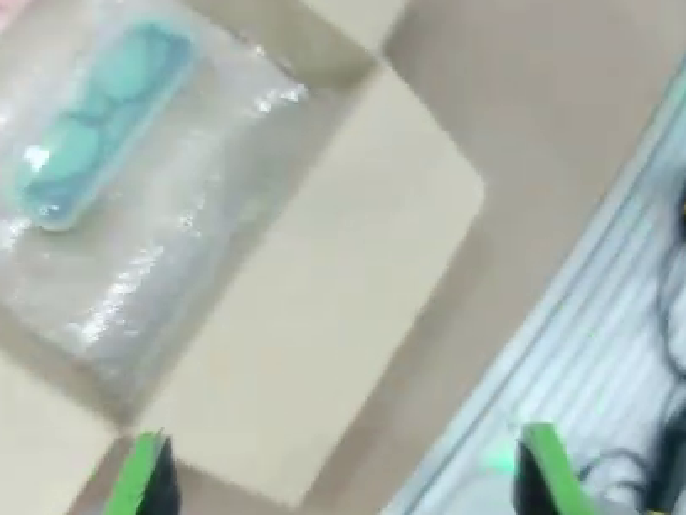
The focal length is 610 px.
Point (533,318) nearer to the lens than point (293,9)? (Y/N) N.
What is the distance between the camera and point (387,197) in centimeters? Round it. Digits only. 36
How far back from the lens is point (2,371) in centimeters? Round it. Digits only. 28
What depth does the camera see point (318,9) at in centimeters? Round it. Digits only. 35
